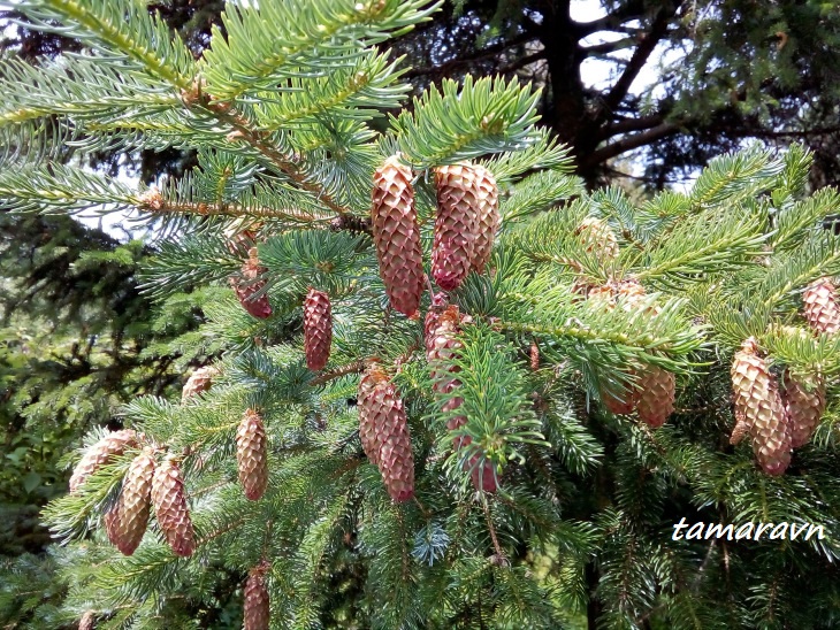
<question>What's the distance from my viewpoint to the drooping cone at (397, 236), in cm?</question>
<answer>around 34.9 centimetres</answer>
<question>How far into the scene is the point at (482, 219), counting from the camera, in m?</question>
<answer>around 0.358 metres</answer>
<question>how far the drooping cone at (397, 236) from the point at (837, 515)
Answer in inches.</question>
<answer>around 14.4 inches</answer>
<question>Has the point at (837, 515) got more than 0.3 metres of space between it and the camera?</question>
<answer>yes</answer>
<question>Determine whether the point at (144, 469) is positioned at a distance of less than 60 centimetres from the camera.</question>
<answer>yes</answer>
